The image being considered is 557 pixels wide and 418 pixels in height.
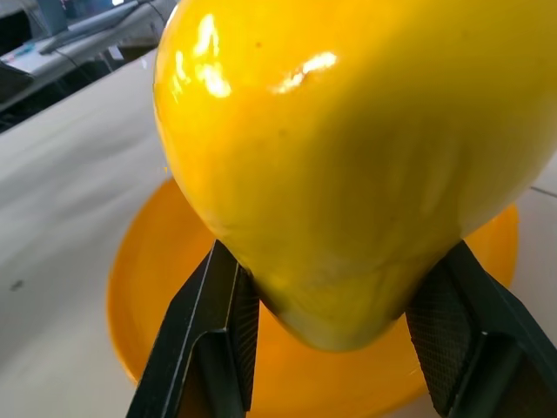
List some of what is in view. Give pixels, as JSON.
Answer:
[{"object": "fruit", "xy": [348, 157]}]

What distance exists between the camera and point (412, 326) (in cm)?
7.8

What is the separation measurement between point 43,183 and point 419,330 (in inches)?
16.59

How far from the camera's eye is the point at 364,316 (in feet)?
0.22

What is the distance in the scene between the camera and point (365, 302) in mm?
65

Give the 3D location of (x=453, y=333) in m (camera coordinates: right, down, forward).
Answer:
(0.033, 0.023, 0.062)

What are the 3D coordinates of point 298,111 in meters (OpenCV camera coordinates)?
(0.004, -0.015, 0.053)

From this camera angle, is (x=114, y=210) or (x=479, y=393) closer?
(x=479, y=393)

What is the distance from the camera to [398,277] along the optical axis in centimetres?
6.2

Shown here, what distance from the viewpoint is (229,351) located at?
0.06 m

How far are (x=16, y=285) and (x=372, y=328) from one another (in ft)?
0.94

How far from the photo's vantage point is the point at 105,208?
0.973 feet

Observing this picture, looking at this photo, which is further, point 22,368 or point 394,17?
point 22,368

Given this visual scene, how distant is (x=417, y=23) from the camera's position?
4.8cm

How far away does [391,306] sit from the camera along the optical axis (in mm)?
68

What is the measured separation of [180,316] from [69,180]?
0.36 metres

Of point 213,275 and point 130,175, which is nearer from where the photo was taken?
point 213,275

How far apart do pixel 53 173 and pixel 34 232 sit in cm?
10.9
